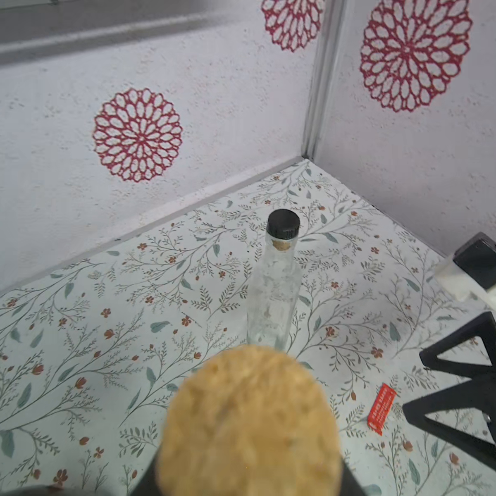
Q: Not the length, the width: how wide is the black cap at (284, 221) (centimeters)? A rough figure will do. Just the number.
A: 3
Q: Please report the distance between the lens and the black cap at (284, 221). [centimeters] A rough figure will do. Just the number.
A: 24
